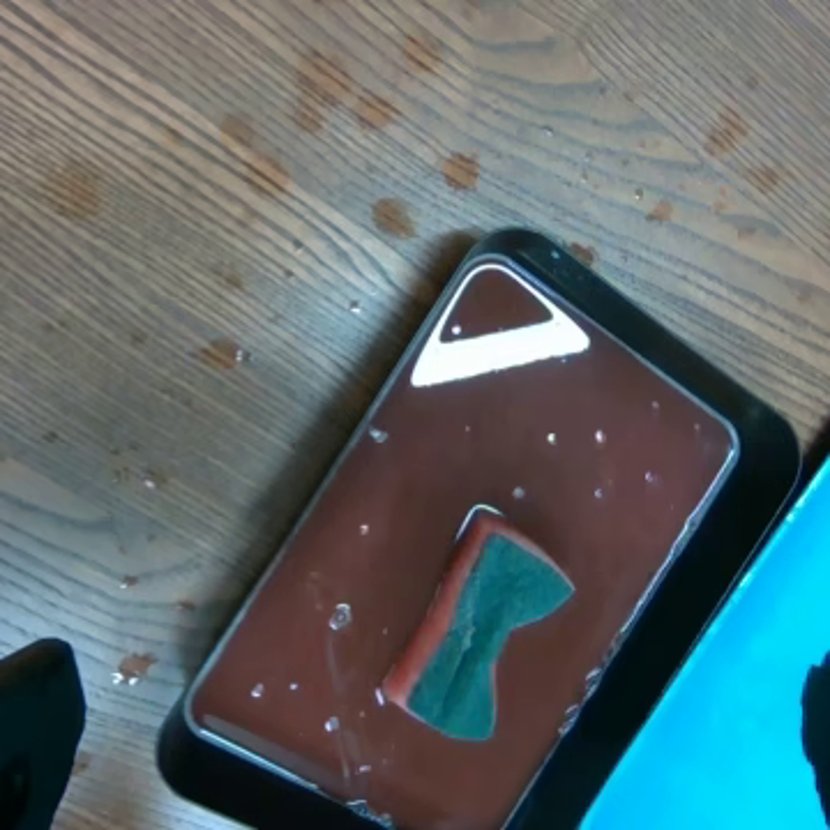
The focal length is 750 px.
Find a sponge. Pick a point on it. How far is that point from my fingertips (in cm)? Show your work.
Where the fingertips would meet: at (438, 681), depth ≈ 9.5 cm
Sponge: at (506, 586), depth ≈ 34.7 cm
Forward = object depth - fingertip depth = 34.7 - 9.5 = 25.2 cm
Right of the fingertips ≈ 2.8 cm
Down from the fingertips ≈ 4.5 cm
Straight-line distance = √(forward² + right² + down²) = √(25.2² + 2.8² + 4.5²) = 25.8 cm
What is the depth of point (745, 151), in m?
0.365
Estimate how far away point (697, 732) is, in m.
0.392
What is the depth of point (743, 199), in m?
0.368
